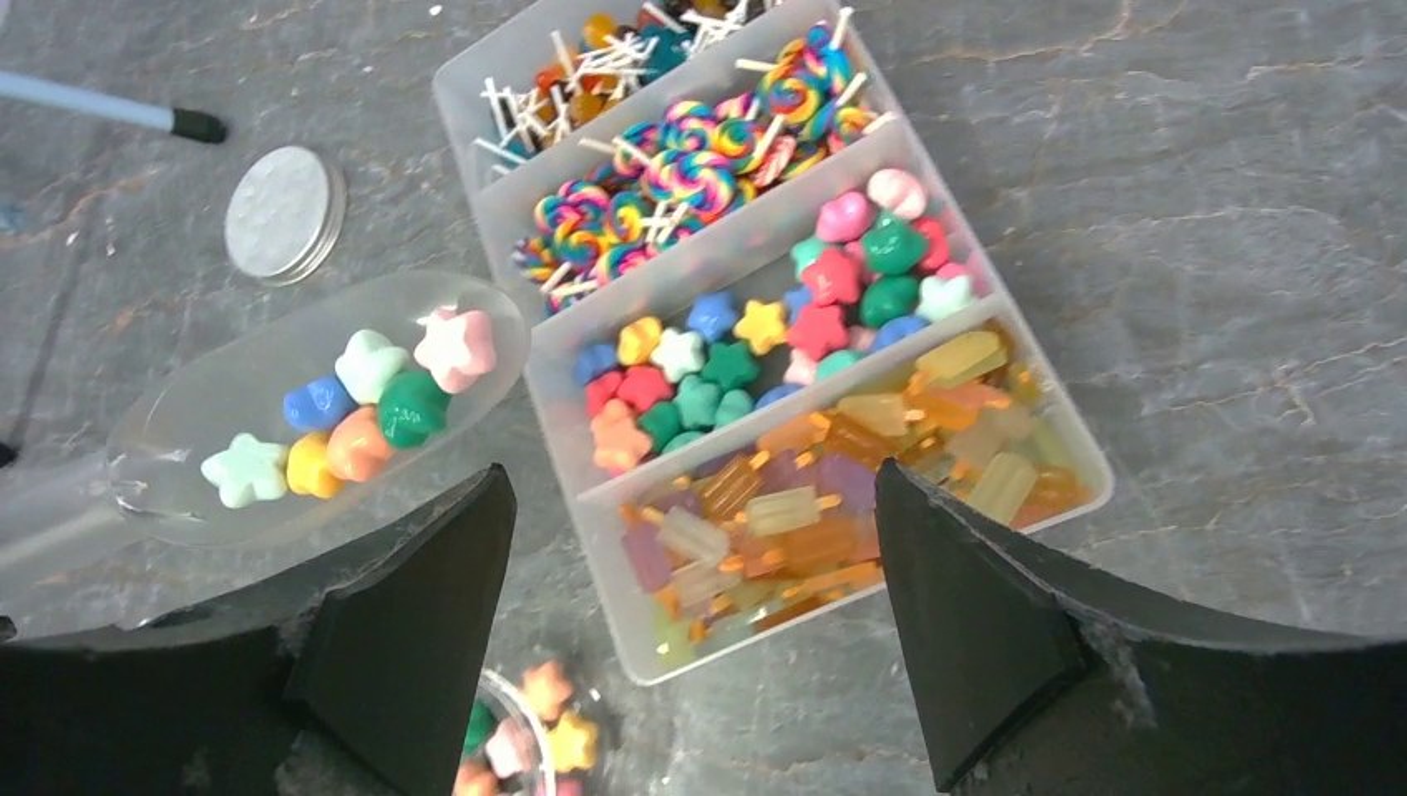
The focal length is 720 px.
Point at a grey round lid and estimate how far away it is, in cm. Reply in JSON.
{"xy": [286, 211], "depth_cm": 41.9}
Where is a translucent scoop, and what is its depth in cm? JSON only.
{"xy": [130, 493], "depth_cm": 19.3}
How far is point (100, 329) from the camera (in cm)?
47.8
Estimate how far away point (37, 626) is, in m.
0.448
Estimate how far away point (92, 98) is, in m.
0.420
